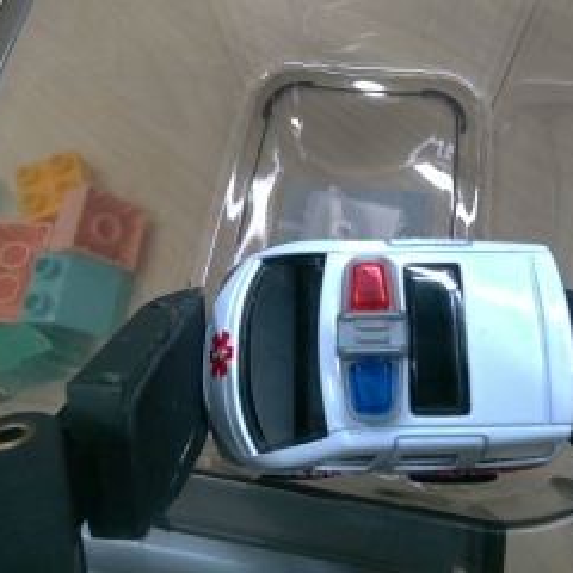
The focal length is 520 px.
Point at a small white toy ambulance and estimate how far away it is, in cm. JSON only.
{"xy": [390, 344], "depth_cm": 7.3}
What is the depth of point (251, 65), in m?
0.281
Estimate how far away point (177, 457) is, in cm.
7.8
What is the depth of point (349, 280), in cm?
7.7
